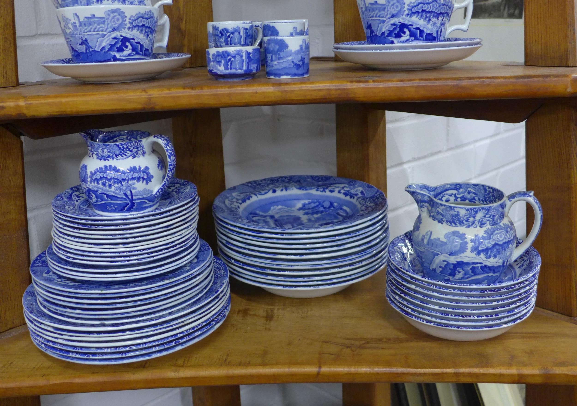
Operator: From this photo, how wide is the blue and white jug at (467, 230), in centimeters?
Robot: approximately 16.5 cm
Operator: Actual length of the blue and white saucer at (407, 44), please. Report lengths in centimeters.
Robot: approximately 18.8 cm
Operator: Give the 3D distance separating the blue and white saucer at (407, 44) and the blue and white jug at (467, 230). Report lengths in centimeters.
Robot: approximately 25.5 cm
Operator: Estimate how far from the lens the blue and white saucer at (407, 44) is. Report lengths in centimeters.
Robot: approximately 106.4 cm
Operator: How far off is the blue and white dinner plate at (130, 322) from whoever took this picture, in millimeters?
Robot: approximately 1116 mm
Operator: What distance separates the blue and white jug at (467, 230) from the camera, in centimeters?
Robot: approximately 111.5 cm
